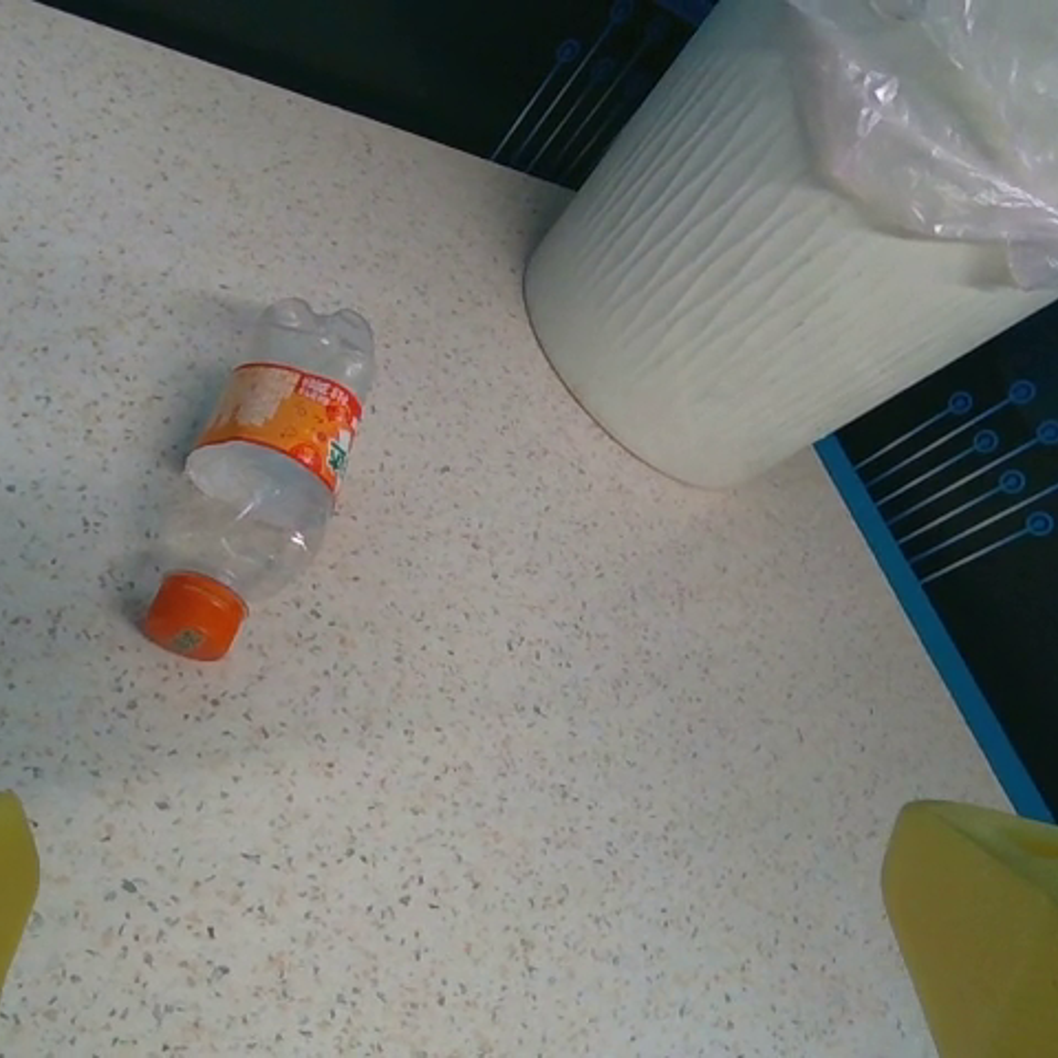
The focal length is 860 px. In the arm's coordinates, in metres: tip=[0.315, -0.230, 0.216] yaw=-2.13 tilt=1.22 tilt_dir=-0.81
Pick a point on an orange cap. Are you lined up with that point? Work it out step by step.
Orange cap: pixel (197, 616)
Going straight down, the gripper lands at: (36, 1046)
Gap right in the picture: about 0.008 m
Gap up in the picture: about 0.121 m
Picture right, in the arm's axes = (cos(yaw), sin(yaw)) = (cos(-2.13), sin(-2.13)) = (-0.531, -0.848)
Picture up, in the arm's axes = (-sin(yaw), cos(yaw)) = (0.848, -0.531)
Move = gap right * picture right + gap up * picture up = 0.008 * (-0.531, -0.848) + 0.121 * (0.848, -0.531) = (0.098, -0.071) m
New position = tip + move = (0.315, -0.230) + (0.098, -0.071) = (0.413, -0.301) m
Length of the move = sqrt(0.098^2 + (-0.071)^2) = 0.121 m
Lined up (within 0.02 m)? 0.121 >= 0.02, so no
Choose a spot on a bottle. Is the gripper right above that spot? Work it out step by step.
Bottle: pixel (252, 512)
Going straight down, the gripper lands at: (36, 1046)
Gap right in the picture: about 0.015 m
Gap up in the picture: about 0.158 m
Picture right, in the arm's axes = (cos(yaw), sin(yaw)) = (cos(-2.13), sin(-2.13)) = (-0.531, -0.848)
Picture up, in the arm's axes = (-sin(yaw), cos(yaw)) = (0.848, -0.531)
Move = gap right * picture right + gap up * picture up = 0.015 * (-0.531, -0.848) + 0.158 * (0.848, -0.531) = (0.126, -0.097) m
New position = tip + move = (0.315, -0.230) + (0.126, -0.097) = (0.441, -0.327) m
Length of the move = sqrt(0.126^2 + (-0.097)^2) = 0.159 m
Lined up (within 0.02 m)? 0.159 >= 0.02, so no
